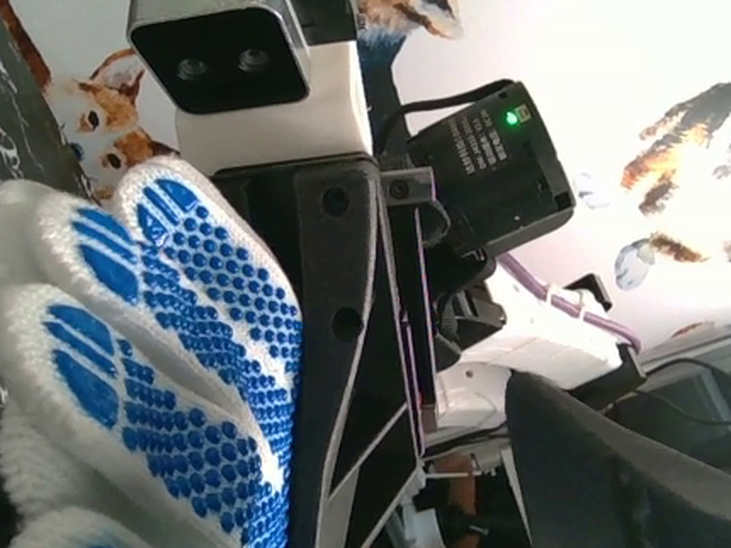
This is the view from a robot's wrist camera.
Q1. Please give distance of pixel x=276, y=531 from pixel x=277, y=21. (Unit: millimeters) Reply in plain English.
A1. The distance from pixel x=276, y=531 to pixel x=277, y=21 is 123 mm.

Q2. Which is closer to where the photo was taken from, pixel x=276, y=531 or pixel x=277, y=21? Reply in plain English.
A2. Comparing pixel x=276, y=531 and pixel x=277, y=21, the smaller distance from the camera belongs to pixel x=276, y=531.

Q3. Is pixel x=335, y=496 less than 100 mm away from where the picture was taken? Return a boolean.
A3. false

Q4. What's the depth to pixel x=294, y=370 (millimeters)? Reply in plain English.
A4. Seen from the camera, pixel x=294, y=370 lies at a depth of 164 mm.

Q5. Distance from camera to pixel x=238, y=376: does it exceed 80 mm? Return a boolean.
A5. true

